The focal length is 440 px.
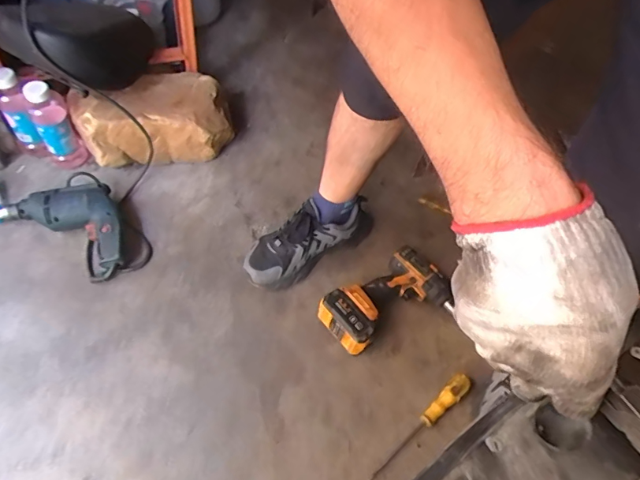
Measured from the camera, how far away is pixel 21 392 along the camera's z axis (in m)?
0.741

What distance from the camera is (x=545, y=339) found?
8.96 inches

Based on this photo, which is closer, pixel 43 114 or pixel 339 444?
pixel 339 444

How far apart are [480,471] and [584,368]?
0.127m

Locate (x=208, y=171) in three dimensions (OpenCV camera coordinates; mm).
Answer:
(-263, -161, 1043)

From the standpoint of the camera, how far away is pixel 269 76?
138.2cm

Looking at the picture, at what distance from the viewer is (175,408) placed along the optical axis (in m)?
0.732

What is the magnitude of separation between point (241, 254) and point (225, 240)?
51mm

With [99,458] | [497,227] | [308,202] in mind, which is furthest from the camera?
[308,202]

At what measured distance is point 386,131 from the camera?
65.6cm

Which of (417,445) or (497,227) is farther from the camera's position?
(417,445)

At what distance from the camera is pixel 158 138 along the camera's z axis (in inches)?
38.82

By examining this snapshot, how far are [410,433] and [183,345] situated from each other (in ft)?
1.399

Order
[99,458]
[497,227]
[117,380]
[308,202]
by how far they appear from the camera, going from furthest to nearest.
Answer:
1. [308,202]
2. [117,380]
3. [99,458]
4. [497,227]

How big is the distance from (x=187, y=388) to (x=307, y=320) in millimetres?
247

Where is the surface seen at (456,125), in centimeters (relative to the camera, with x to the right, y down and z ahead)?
(7.1, -5.9, 22.9)

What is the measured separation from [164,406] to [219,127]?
603 mm

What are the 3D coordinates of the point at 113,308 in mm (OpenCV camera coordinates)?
(-386, 128, 829)

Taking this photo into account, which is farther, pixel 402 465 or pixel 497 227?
pixel 402 465

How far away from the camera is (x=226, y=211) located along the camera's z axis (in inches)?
38.65

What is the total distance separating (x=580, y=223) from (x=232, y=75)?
1.275m

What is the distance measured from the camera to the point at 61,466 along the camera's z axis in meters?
0.681

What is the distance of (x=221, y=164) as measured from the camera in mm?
1059
